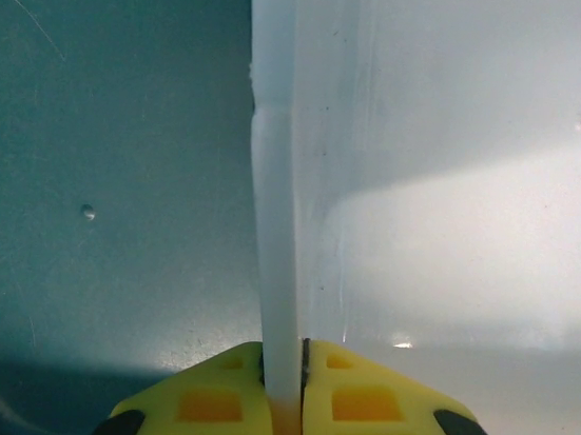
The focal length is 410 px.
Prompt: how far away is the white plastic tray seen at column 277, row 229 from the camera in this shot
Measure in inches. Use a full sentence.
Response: From where the picture was taken, the white plastic tray seen at column 277, row 229 is about 2.5 in away.

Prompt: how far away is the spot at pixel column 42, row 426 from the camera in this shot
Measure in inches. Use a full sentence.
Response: From where the picture was taken, the spot at pixel column 42, row 426 is about 7.2 in away.

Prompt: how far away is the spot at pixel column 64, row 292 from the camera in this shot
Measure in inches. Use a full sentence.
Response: From where the picture was taken, the spot at pixel column 64, row 292 is about 6.2 in away.

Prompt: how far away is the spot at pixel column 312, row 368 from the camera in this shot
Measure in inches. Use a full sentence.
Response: From where the picture was taken, the spot at pixel column 312, row 368 is about 3.0 in away.

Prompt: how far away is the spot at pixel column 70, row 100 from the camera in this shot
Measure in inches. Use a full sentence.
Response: From where the picture was taken, the spot at pixel column 70, row 100 is about 5.2 in away.

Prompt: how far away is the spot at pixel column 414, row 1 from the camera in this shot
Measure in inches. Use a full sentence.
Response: From where the picture was taken, the spot at pixel column 414, row 1 is about 4.4 in away.

